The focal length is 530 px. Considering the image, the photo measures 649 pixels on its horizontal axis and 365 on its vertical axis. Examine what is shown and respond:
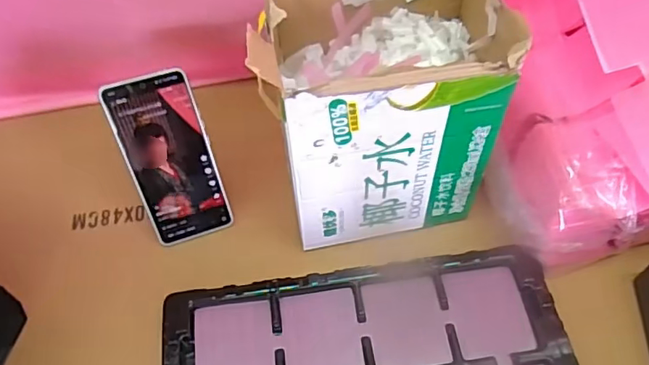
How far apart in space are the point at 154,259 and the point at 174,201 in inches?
5.01

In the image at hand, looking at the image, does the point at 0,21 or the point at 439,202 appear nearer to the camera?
the point at 439,202

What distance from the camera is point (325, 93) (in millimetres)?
388

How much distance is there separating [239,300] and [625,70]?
39.7cm

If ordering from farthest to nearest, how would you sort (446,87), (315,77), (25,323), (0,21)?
(0,21)
(25,323)
(315,77)
(446,87)

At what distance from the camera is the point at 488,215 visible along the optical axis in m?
0.55

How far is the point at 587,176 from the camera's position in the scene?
437 millimetres

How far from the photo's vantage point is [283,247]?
2.108 feet

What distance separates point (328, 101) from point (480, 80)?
115 mm

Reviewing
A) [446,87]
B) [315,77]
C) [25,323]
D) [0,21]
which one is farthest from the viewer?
[0,21]

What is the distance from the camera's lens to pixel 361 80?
0.39m

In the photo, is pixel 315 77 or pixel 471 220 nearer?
pixel 315 77

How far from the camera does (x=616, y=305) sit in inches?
19.55

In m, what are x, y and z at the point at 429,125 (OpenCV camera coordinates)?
(0.087, -0.045, 0.439)

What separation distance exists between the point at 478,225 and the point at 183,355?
324 millimetres

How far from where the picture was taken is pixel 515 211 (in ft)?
1.61

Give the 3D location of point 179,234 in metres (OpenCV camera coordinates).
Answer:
(-0.149, 0.055, 0.555)

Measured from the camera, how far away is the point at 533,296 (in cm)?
50.5

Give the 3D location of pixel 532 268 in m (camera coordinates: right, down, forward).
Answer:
(0.210, 0.086, 0.518)

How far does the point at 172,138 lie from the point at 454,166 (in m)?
0.27

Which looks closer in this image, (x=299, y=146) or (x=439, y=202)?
(x=299, y=146)

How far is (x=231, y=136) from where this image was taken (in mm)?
622

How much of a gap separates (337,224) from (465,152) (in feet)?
0.46
